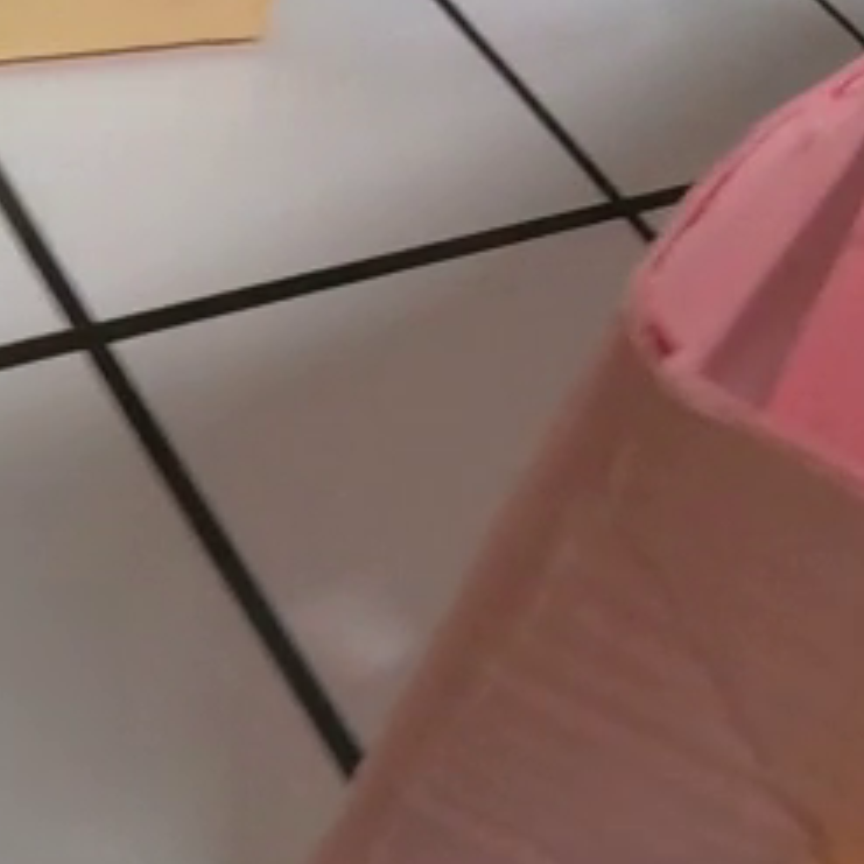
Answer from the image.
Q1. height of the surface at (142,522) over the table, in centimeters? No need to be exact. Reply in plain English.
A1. Its height is 0 centimeters.

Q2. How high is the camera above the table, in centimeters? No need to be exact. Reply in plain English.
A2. The camera is at 14 centimeters.

